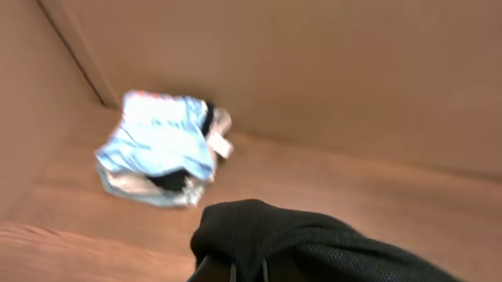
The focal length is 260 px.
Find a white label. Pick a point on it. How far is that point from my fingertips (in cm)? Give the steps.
Where the fingertips would meet: pixel (249, 231), depth: about 9.5 cm
White label: pixel (222, 146), depth: about 67.0 cm
Forward = object depth - fingertip depth = 67.0 - 9.5 = 57.5 cm
Right of the fingertips: about -7.6 cm
Down from the fingertips: about -2.3 cm
Distance = sqrt(forward^2 + right^2 + down^2) = sqrt(57.5^2 + (-7.6)^2 + (-2.3)^2) = 58.0 cm
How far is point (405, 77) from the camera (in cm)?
52.4
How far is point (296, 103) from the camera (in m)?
0.637
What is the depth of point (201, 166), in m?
0.589
